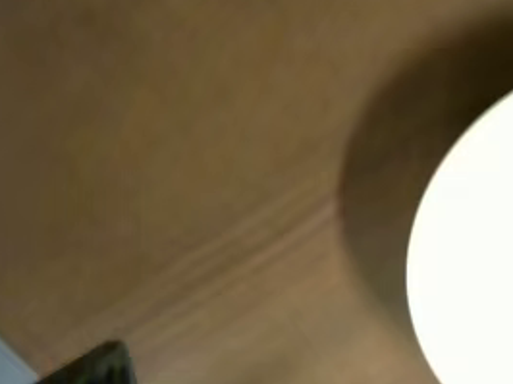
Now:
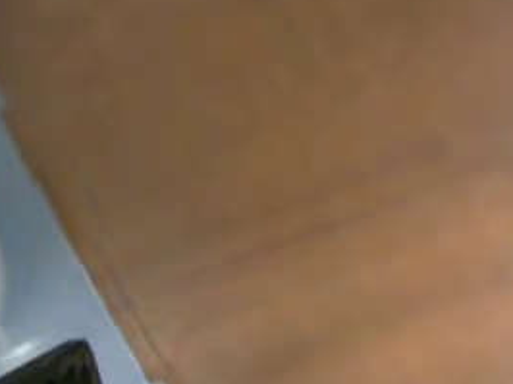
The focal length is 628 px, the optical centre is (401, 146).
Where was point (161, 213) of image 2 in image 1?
[67, 272]
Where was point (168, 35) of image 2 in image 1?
[13, 80]
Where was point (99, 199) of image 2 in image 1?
[0, 271]
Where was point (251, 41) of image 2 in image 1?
[103, 67]
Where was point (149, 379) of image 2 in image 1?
out of view
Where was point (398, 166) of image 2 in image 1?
[303, 172]
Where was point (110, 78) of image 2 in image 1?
out of view
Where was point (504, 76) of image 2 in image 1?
[396, 43]
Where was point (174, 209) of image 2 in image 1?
[80, 265]
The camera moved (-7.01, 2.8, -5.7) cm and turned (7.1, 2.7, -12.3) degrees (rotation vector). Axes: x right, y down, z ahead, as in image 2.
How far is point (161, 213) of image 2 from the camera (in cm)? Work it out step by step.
In image 1: (67, 272)
Lens distortion: small
With the camera's turn undone = (67, 272) rotated by (-7.1, -2.7, 12.3) degrees = (-10, 277)
Parallax in x = -10 - 161 = -171 px
Pixels from centre = -10 - 401 = -411 px
Depth = (focal length · move right - pixels from centre · move ahead) / parallax = (628 · (-7.01) - (-411) · (-5.7)) / (-171) = (-4402.28 - 2342.7) / (-171) = -6744.98 / (-171) = 39.4 cm
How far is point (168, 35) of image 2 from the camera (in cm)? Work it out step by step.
In image 1: (13, 80)
Lens distortion: small
With the camera's turn undone = (13, 80) rotated by (-7.1, -2.7, 12.3) degrees = (-8, 71)
Parallax in x = -8 - 168 = -176 px
Pixels from centre = -8 - 401 = -409 px
Depth = (focal length · move right - pixels from centre · move ahead) / parallax = (628 · (-7.01) - (-409) · (-5.7)) / (-176) = (-4402.28 - 2331.3) / (-176) = -6733.58 / (-176) = 38.3 cm
